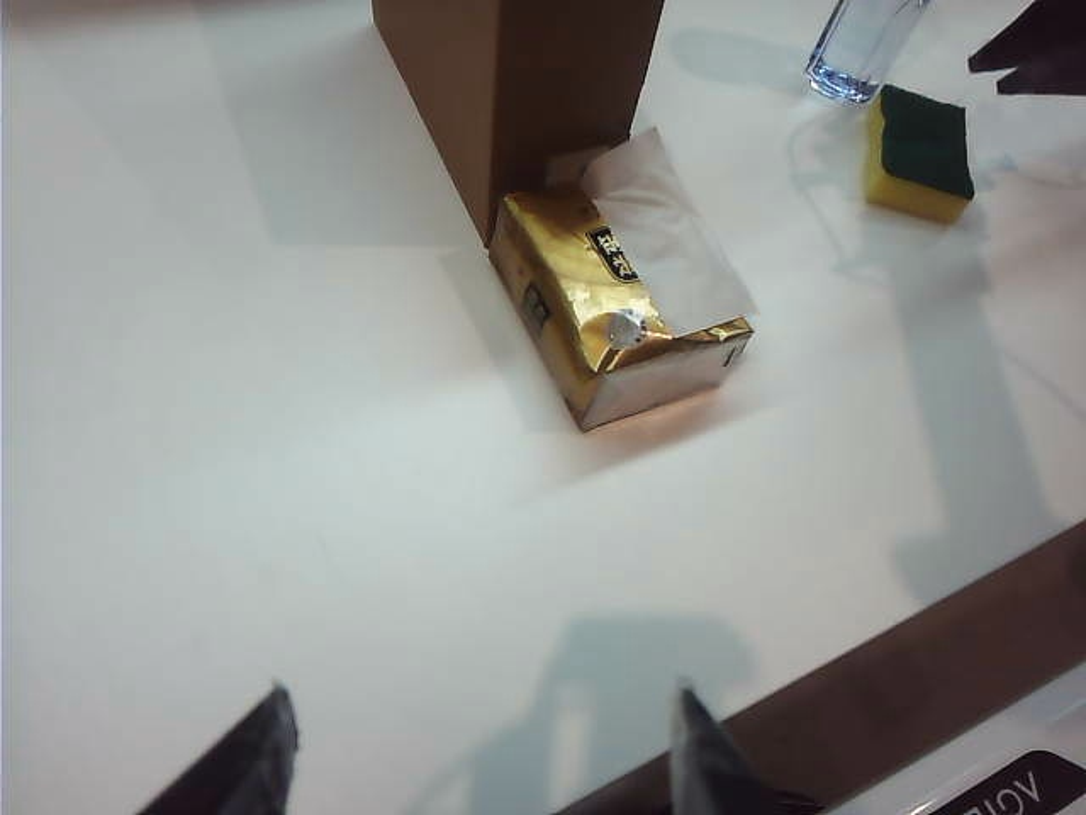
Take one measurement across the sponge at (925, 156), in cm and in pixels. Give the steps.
Real size ~ 7.3 cm
Edges: (869, 140), (967, 168)
Apparent size = sqrt((967 - 869)**2 + (168 - 140)**2) = 102 px
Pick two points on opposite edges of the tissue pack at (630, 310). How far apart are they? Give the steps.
Real size ~ 13.9 cm
Edges: (565, 188), (677, 399)
Apparent size = sqrt((677 - 565)**2 + (399 - 188)**2) = 239 px
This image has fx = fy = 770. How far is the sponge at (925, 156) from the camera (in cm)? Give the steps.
Distance = focal length * real size / apparent size = 770 * 7.3 / 102 = 55.1 cm
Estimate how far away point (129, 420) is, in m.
0.401
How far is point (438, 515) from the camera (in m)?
0.401
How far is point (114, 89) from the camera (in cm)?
51.6
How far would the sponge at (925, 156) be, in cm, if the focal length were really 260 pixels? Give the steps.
Distance = focal length * real size / apparent size = 260 * 7.3 / 102 = 18.6 cm
